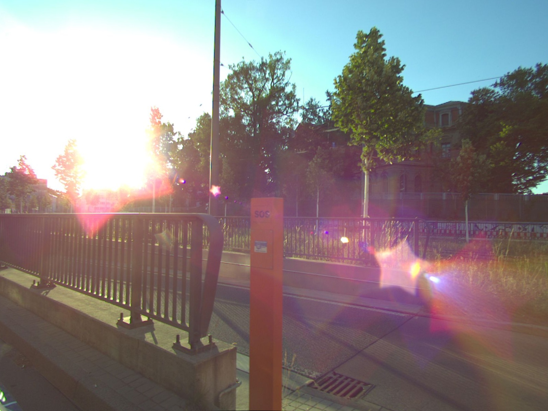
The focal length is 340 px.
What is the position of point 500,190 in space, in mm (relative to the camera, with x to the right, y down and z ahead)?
(24858, -1645, 39388)

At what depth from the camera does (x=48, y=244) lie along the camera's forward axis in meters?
4.56

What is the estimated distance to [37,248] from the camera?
4757 mm

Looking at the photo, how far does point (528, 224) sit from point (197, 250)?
3037 centimetres

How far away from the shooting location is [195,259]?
10.3 metres

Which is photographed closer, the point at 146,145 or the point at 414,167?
the point at 146,145

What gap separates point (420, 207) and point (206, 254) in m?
31.5

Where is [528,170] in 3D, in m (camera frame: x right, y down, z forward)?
(26.09, -3.55, 36.83)

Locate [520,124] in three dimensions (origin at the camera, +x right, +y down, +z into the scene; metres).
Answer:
(27.80, -8.96, 40.56)

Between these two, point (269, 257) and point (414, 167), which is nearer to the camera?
point (269, 257)

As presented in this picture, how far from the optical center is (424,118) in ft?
27.1

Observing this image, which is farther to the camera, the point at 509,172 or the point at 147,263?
the point at 509,172

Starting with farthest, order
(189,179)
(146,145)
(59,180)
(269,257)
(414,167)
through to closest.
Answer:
(189,179) → (414,167) → (59,180) → (146,145) → (269,257)

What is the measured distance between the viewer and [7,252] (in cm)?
564

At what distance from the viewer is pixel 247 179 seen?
55530 mm

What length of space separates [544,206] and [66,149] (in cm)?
3753

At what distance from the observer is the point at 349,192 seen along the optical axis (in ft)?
145

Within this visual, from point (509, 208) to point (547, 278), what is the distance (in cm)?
2904

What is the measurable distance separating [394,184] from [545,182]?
63.4ft

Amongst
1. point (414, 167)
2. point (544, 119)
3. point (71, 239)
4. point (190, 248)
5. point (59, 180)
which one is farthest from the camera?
point (414, 167)

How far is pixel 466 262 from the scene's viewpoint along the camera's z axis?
10.5m

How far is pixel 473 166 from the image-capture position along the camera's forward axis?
19901mm

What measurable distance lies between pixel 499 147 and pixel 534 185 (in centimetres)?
504
